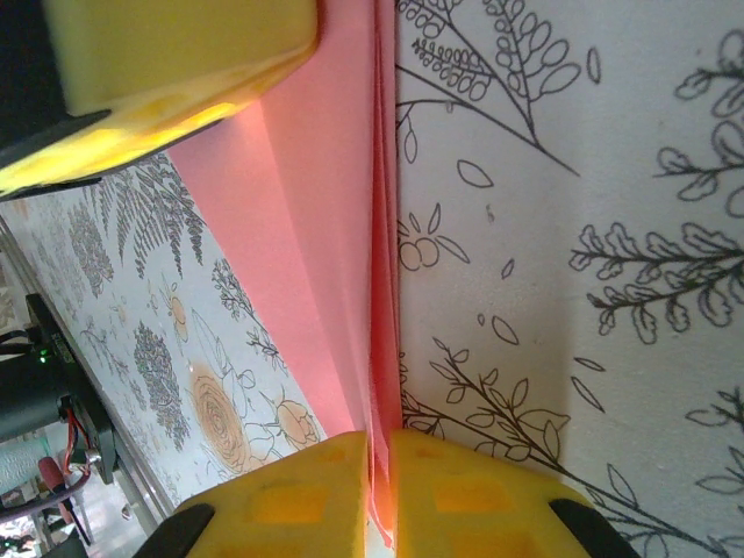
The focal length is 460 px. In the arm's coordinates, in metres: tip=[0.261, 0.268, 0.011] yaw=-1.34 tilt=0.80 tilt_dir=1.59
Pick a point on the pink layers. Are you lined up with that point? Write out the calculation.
Pink layers: pixel (331, 233)
Spot straight below the gripper: (392, 444)
Error right in the image ≈ -0.011 m
Error up in the image ≈ 0.044 m
Image right, in the arm's axes = (cos(yaw), sin(yaw)) = (cos(-1.34), sin(-1.34)) = (0.229, -0.973)
Image up, in the arm's axes = (-sin(yaw), cos(yaw)) = (0.973, 0.229)
Move = error right · image right + error up · image up = -0.011 · (0.229, -0.973) + 0.044 · (0.973, 0.229) = (0.040, 0.021) m
Target = tip + move = (0.261, 0.268) + (0.040, 0.021) = (0.301, 0.289) m
Distance to move = √(0.040² + 0.021²) = 0.045 m
Lined up (within 0.02 m)? 0.045 ≥ 0.02, so no
